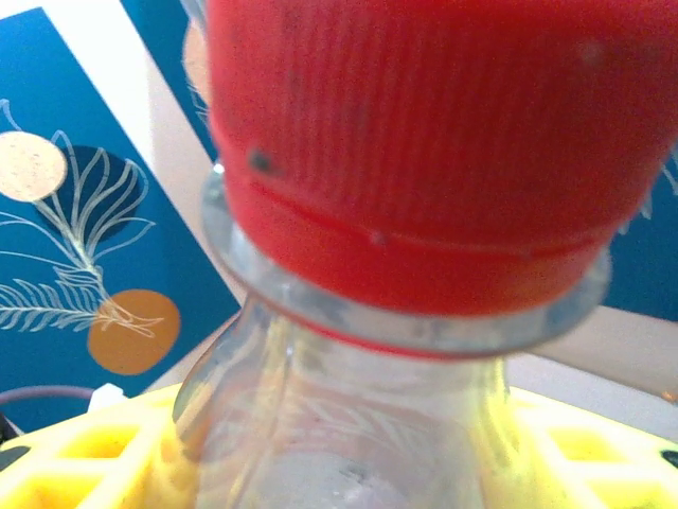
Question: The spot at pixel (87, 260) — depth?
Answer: About 70.1 cm

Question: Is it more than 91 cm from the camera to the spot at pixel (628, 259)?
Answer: No

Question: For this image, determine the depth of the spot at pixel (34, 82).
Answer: About 61.9 cm

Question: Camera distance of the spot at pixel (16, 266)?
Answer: About 64.1 cm

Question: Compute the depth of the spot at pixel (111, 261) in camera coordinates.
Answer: About 72.6 cm

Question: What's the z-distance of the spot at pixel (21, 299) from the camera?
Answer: About 65.1 cm

